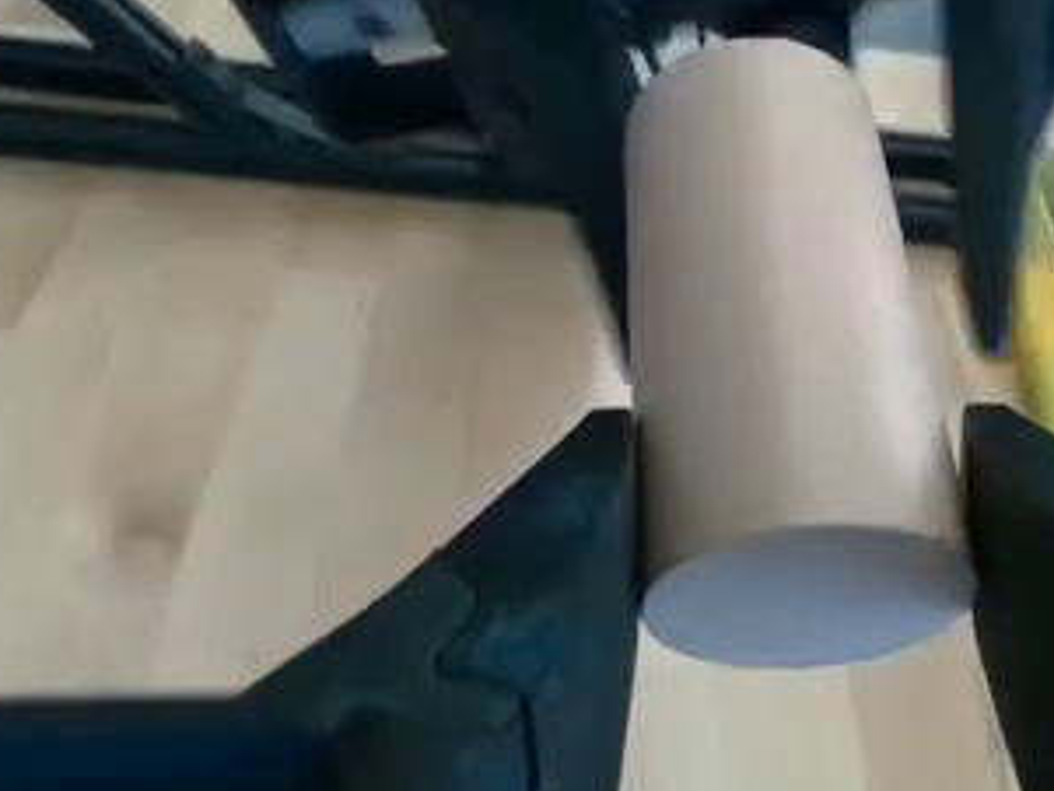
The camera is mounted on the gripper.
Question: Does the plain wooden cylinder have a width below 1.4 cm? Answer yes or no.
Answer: No

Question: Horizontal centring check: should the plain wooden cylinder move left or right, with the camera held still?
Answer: Left

